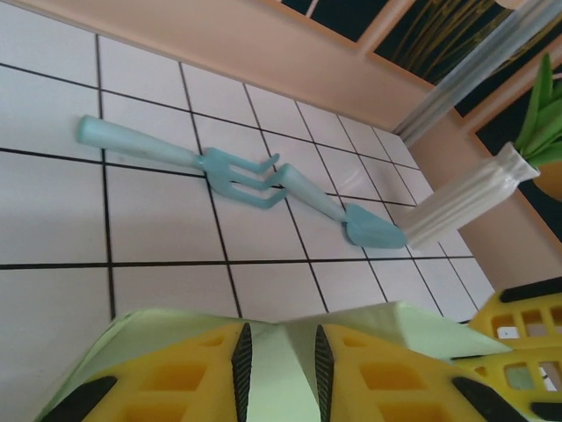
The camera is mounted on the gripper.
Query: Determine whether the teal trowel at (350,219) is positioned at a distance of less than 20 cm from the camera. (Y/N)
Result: N
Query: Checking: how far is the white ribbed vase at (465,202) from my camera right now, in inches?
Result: 17.5
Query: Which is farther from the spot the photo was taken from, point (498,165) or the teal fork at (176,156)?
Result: point (498,165)
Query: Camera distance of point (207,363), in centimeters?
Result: 6.9
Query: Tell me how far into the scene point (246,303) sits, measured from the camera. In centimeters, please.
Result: 30.5
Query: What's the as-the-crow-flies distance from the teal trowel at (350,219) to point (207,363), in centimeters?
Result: 39.6
